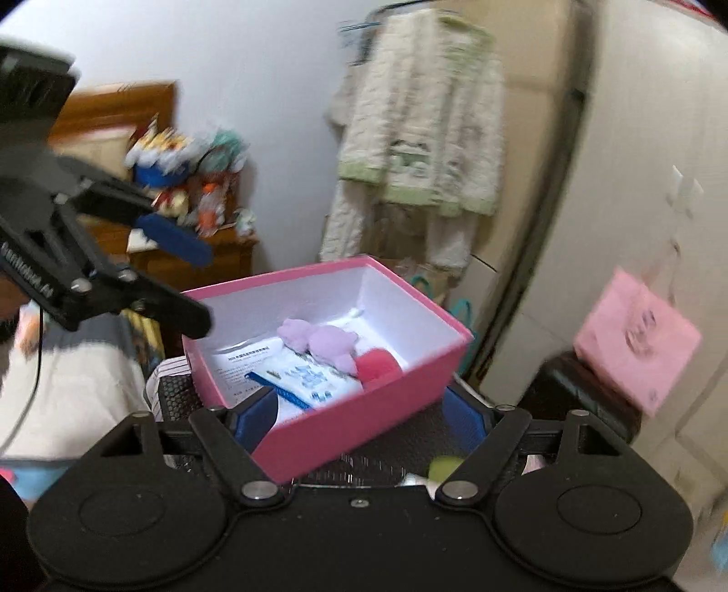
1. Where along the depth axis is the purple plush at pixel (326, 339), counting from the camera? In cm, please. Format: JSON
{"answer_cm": 44.1}
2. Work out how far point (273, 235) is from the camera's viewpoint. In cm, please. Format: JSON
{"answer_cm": 155.4}
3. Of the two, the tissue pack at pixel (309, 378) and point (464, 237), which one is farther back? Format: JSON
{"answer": "point (464, 237)"}
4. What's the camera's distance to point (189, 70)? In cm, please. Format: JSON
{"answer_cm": 92.1}
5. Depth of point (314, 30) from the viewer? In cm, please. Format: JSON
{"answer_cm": 102.9}
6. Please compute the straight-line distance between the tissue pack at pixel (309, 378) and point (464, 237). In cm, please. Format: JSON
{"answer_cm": 100.8}
